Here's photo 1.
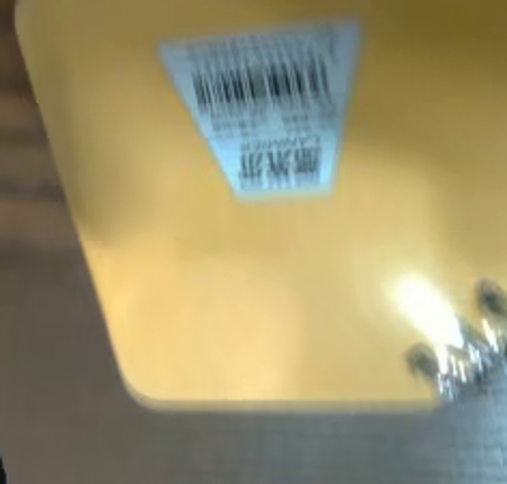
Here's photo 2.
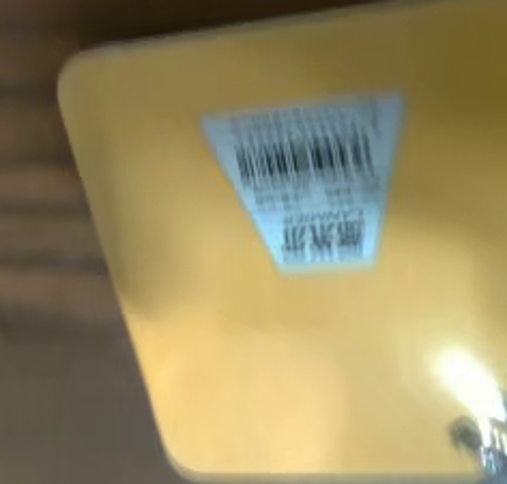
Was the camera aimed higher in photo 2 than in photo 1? yes
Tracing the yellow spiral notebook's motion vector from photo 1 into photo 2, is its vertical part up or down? down
